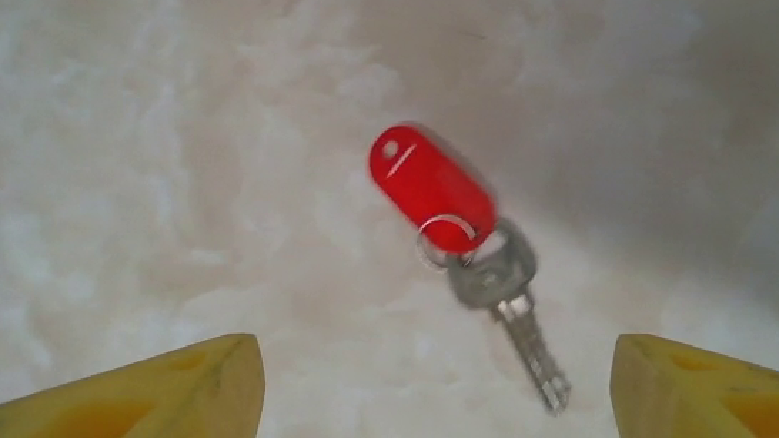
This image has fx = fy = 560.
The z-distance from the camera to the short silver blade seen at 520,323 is 15.8 cm.
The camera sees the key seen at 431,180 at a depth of 17.0 cm.
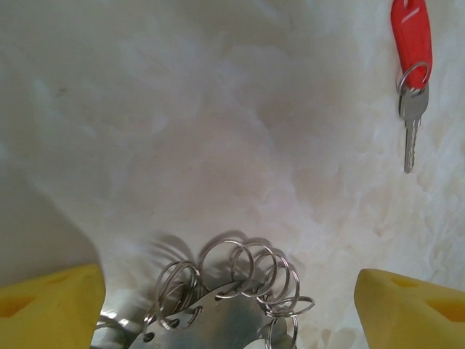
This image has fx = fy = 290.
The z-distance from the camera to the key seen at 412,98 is 15.1 cm.
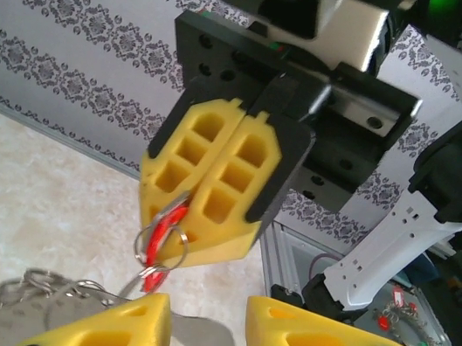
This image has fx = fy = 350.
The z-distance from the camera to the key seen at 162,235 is 11.5 cm.
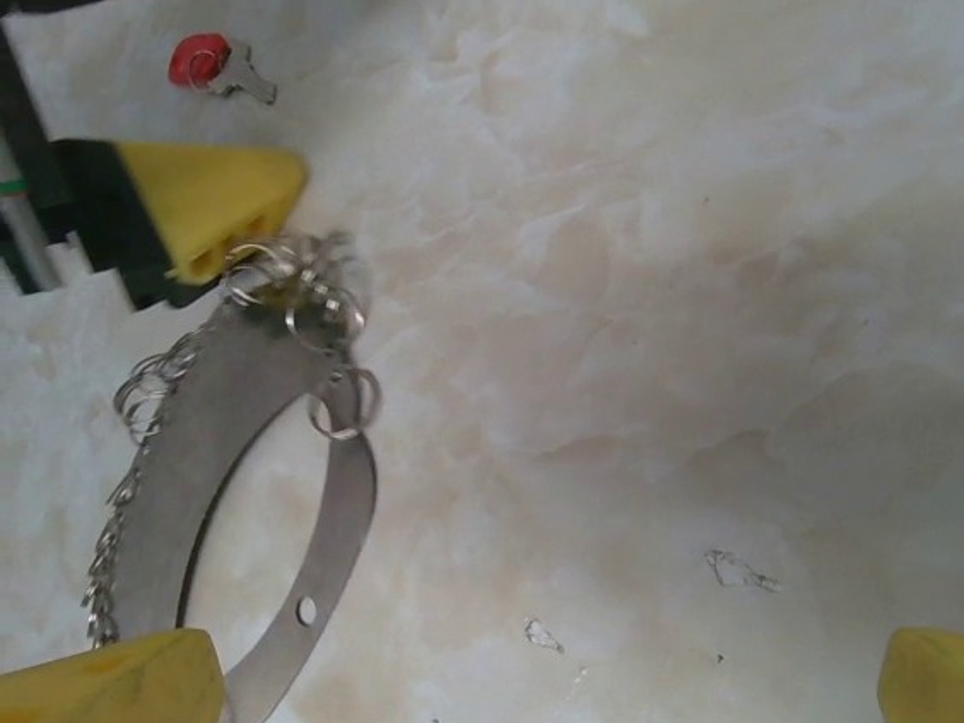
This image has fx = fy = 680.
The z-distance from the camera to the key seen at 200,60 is 30.1 cm.
